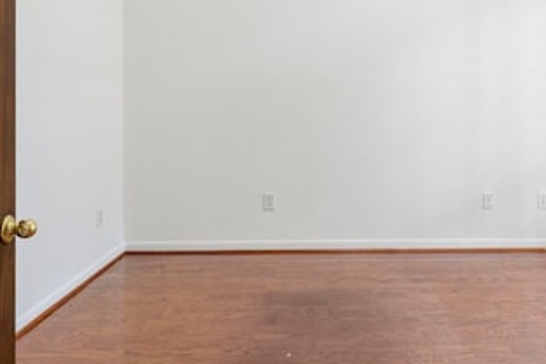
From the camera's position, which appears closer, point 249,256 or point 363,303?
point 363,303

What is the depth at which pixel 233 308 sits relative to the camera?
9.20 ft

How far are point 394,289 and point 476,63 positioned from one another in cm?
161

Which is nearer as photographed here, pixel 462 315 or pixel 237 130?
pixel 462 315

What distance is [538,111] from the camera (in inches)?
130

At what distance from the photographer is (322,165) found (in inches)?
140

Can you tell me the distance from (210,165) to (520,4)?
2401 millimetres

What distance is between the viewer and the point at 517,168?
3.38 metres

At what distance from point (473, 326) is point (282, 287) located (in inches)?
42.1

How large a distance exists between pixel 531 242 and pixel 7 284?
3201mm

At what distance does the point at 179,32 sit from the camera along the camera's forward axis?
11.5ft

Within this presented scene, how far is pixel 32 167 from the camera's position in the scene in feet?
8.63

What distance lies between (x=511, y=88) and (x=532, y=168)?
1.89ft

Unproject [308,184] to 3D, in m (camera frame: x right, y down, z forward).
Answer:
(0.26, 0.01, 3.59)

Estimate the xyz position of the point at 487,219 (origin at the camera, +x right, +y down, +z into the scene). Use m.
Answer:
(1.49, 0.26, 3.45)

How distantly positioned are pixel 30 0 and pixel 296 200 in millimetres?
1971

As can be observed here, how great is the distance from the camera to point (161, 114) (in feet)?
11.9

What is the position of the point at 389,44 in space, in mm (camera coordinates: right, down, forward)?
(799, -938, 3356)

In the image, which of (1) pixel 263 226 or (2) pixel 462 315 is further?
(1) pixel 263 226

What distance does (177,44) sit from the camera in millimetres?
3530

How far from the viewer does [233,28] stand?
3468 mm
